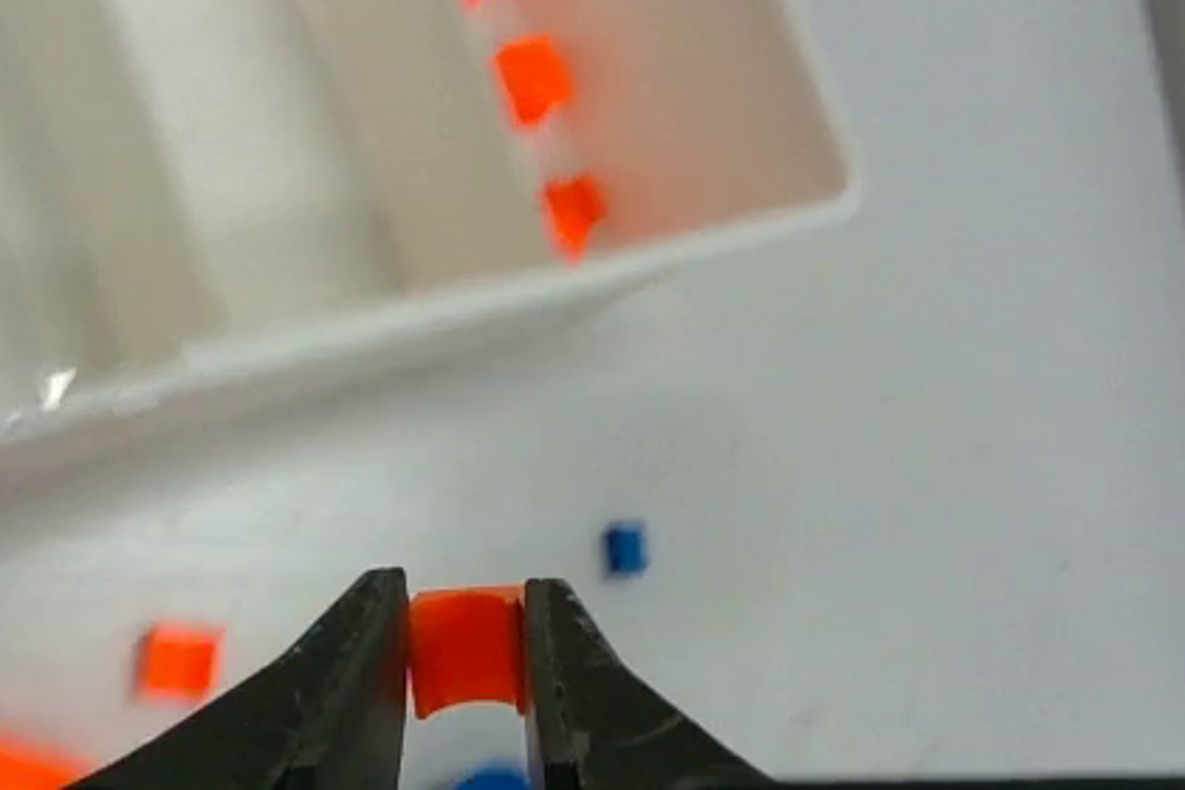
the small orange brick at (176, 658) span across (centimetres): 2
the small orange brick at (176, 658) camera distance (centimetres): 26
